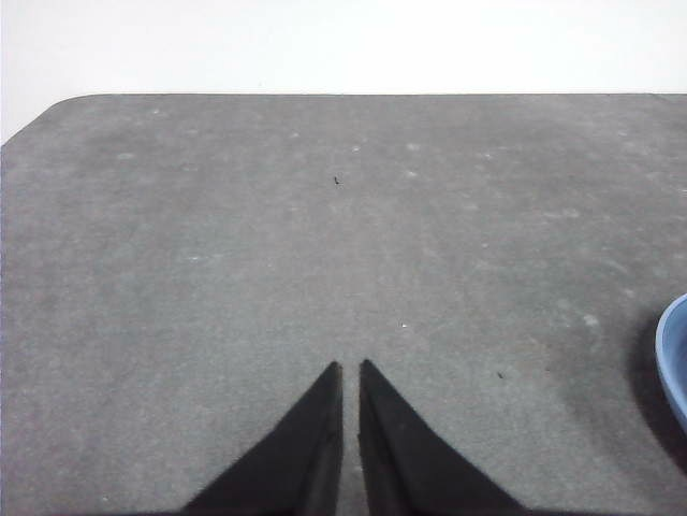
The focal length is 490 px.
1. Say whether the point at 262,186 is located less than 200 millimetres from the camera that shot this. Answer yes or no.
no
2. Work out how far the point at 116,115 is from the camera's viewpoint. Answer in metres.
It's 0.592 metres away.
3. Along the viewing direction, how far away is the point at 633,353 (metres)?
Maybe 0.287 metres.
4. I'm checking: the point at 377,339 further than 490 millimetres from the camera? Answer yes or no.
no
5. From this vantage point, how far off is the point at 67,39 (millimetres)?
Around 615 millimetres.
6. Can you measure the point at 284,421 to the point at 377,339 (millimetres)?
It's about 201 millimetres.
